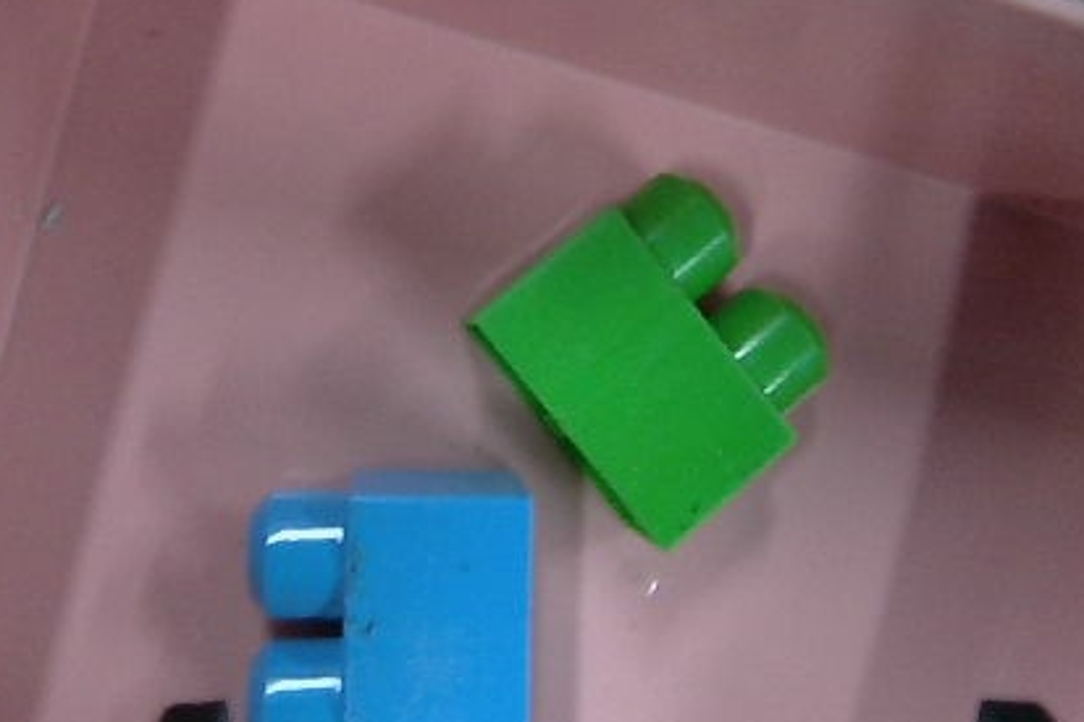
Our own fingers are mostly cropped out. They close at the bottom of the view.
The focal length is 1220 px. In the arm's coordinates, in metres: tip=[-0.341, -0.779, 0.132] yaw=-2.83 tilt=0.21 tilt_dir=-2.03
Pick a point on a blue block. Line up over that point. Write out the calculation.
Blue block: at (402, 699)
Spot straight below the gripper: (519, 584)
Gap right in the image: about -0.024 m
Gap up in the image: about -0.023 m
Image right, in the arm's axes = (cos(yaw), sin(yaw)) = (cos(-2.83), sin(-2.83)) = (-0.952, -0.307)
Image up, in the arm's axes = (-sin(yaw), cos(yaw)) = (0.307, -0.952)
Move = gap right * image right + gap up * image up = -0.024 * (-0.952, -0.307) + (-0.023) * (0.307, -0.952) = (0.016, 0.029) m
Target = tip + move = (-0.341, -0.779) + (0.016, 0.029) = (-0.325, -0.750) m
Length of the move = sqrt(0.016^2 + 0.029^2) = 0.033 m
Lined up to begin with (within 0.02 m)? 0.033 >= 0.02, so no
